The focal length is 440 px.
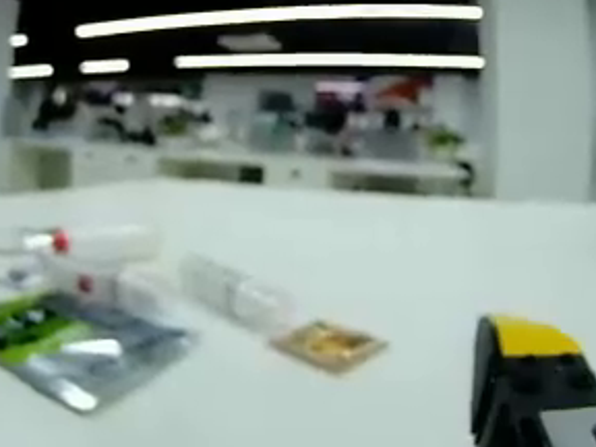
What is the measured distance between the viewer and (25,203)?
2.309 ft

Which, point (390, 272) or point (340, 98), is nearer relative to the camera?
point (390, 272)

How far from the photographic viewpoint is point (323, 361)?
0.911 ft

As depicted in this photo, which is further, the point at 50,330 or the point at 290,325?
the point at 290,325

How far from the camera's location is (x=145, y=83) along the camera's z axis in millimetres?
4807

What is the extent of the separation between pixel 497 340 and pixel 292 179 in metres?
2.539

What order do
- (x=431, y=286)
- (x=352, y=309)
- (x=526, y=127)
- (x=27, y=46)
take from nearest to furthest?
1. (x=352, y=309)
2. (x=431, y=286)
3. (x=526, y=127)
4. (x=27, y=46)

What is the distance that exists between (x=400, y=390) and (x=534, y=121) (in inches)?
107.80

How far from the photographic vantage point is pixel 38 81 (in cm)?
471.7

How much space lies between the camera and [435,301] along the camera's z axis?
401 millimetres

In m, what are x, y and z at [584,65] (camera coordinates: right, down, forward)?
(1.931, -0.888, 2.310)

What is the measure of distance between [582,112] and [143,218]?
277.4 centimetres

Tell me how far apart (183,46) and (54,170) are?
2.354 meters

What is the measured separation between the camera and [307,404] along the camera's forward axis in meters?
0.233

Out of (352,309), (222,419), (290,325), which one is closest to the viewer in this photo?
(222,419)

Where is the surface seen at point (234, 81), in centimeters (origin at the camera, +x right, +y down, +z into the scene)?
(-74.3, -169.5, 504.3)

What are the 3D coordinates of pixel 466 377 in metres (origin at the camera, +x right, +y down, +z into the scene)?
(0.110, 0.103, 0.259)

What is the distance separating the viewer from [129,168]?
117.20 inches

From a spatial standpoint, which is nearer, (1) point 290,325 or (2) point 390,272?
(1) point 290,325

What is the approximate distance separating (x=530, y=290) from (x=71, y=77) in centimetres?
567.5

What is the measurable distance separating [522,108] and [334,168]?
128.1cm

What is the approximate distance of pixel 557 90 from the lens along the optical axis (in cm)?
238.8

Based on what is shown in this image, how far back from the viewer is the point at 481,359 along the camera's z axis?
102 millimetres
